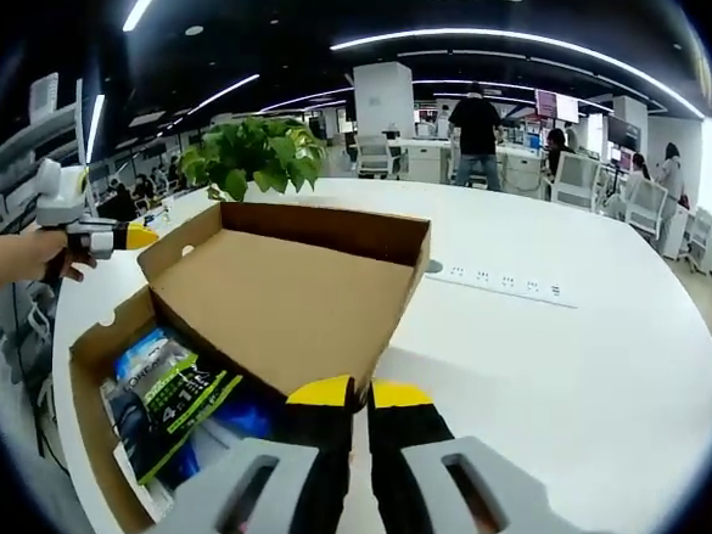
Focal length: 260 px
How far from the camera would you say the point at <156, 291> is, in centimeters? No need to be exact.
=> 24
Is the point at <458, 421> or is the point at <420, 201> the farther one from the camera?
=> point at <420, 201>
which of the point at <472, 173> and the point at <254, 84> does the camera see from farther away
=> point at <254, 84>
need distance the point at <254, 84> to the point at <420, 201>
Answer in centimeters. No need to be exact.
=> 595
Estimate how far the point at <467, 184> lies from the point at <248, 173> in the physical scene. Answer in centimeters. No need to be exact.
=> 258
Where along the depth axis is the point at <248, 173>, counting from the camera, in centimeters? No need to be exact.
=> 51
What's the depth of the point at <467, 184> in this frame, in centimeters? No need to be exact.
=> 251
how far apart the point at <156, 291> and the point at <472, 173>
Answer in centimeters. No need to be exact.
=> 281
